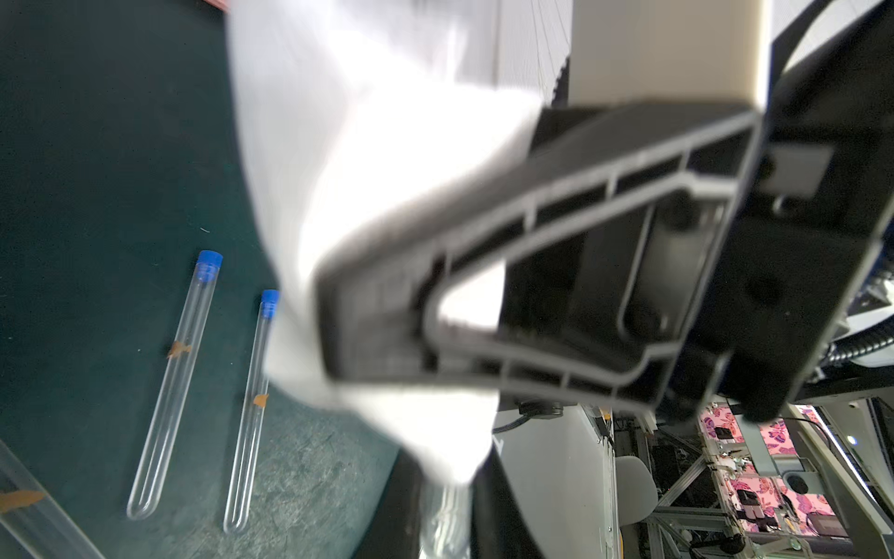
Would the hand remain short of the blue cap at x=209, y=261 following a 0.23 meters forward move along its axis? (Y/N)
N

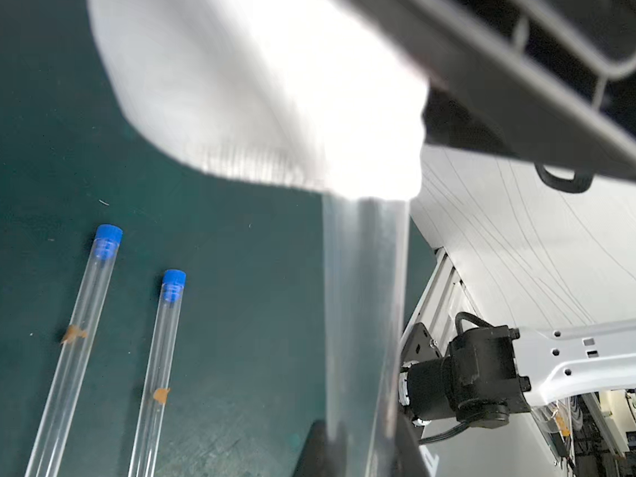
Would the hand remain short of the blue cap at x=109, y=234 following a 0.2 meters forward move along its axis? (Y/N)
N

